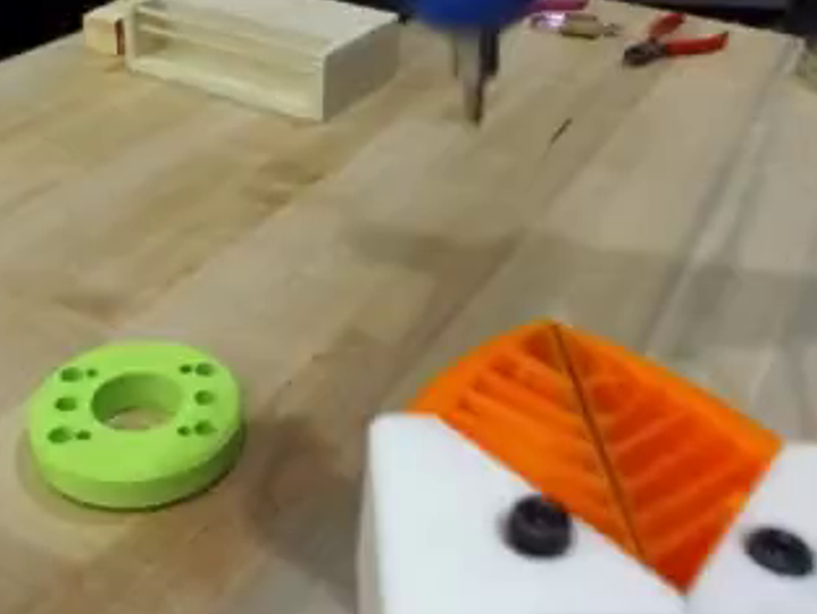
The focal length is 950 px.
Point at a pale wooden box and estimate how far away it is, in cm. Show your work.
Location: (256, 45)
Edges: (126, 14), (389, 76)
Apparent size = √((389 - 126)² + (76 - 14)²) = 270 px
Actual size ≈ 21.3 cm
Depth = focal length × actual size / apparent size = 950 × 21.3 / 270 = 74.9 cm
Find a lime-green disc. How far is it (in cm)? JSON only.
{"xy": [133, 422], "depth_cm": 40.7}
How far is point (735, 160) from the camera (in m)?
0.659
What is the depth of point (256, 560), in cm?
35.3
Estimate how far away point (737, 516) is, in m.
0.121
